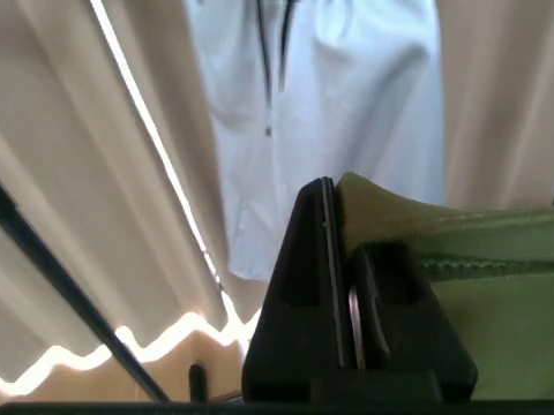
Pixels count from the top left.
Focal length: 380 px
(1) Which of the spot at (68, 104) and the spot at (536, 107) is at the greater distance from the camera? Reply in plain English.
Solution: It's the spot at (536, 107).
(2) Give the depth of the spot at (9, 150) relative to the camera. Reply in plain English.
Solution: Approximately 56.5 cm.
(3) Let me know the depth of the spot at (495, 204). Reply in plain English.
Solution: It's 81.2 cm away.
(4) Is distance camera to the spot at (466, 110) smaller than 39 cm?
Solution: no
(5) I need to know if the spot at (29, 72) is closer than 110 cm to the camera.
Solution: yes
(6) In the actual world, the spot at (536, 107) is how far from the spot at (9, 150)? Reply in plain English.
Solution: About 87.5 cm.
